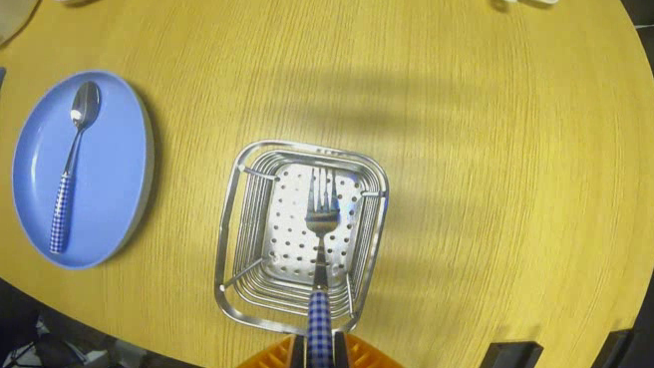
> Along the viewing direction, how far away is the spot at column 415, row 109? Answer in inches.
10.1in
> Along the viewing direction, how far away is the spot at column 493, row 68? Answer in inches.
10.2in
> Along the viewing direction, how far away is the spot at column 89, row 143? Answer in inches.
10.4in
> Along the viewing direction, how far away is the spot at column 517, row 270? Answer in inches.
9.4in
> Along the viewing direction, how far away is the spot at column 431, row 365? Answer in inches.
9.2in
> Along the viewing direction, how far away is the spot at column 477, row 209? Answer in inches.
9.7in
